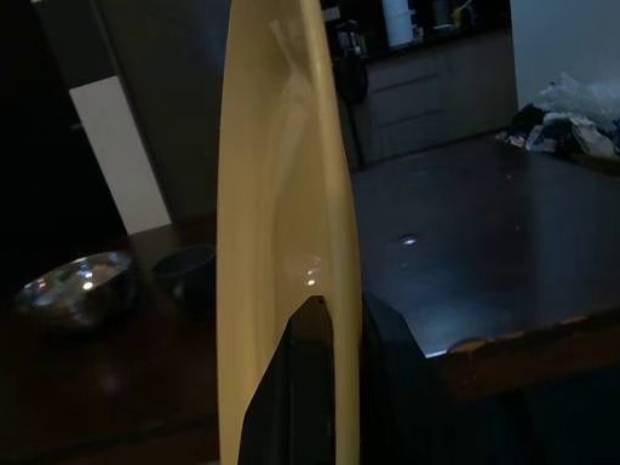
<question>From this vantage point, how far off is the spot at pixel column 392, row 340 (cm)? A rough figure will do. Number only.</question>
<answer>8</answer>
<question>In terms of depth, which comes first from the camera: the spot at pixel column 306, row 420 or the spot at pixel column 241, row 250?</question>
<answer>spot at pixel column 306, row 420</answer>
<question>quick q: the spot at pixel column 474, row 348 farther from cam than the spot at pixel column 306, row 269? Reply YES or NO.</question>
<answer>YES</answer>
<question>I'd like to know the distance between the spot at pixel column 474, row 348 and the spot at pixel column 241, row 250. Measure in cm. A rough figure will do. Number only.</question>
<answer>26</answer>
